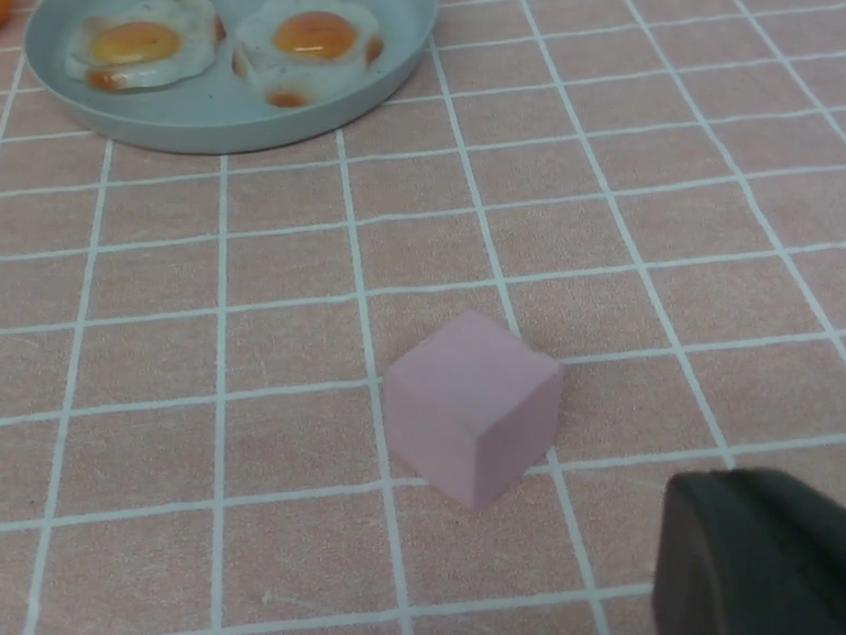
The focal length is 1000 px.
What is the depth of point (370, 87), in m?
0.416
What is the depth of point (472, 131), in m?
0.411
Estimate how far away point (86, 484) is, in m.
0.293
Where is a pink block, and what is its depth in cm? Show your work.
Pixel: (472, 389)
Edge pixels: (423, 477), (516, 337)
Apparent span = √((516 - 423)² + (477 - 337)²) = 168 px
Physical span ≈ 4.7 cm
Depth = focal length × physical span / apparent span = 1000 × 4.7 / 168 = 28.0 cm
